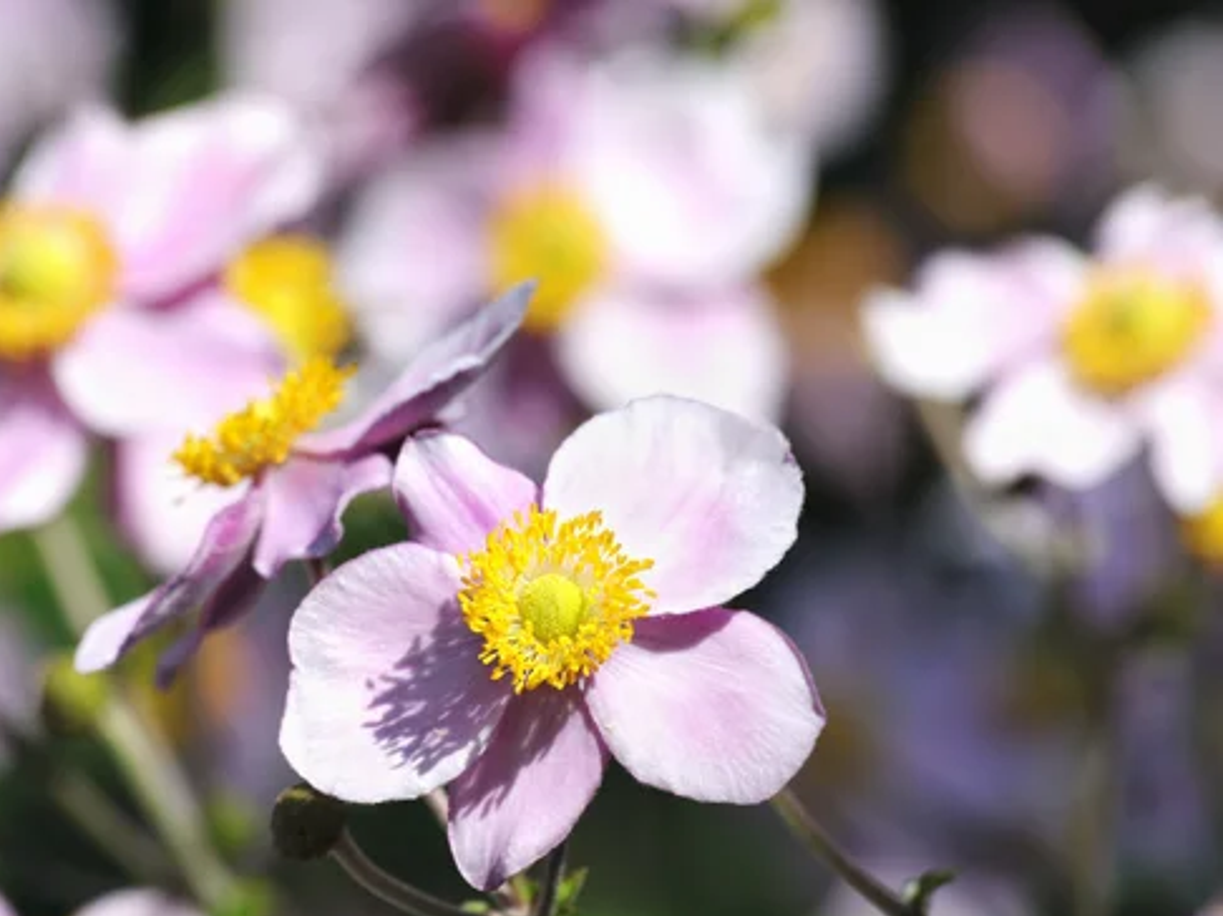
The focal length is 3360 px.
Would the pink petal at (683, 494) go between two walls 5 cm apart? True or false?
True
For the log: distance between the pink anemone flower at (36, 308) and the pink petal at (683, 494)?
Approx. 11.9 cm
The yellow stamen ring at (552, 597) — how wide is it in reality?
Approx. 1.7 cm
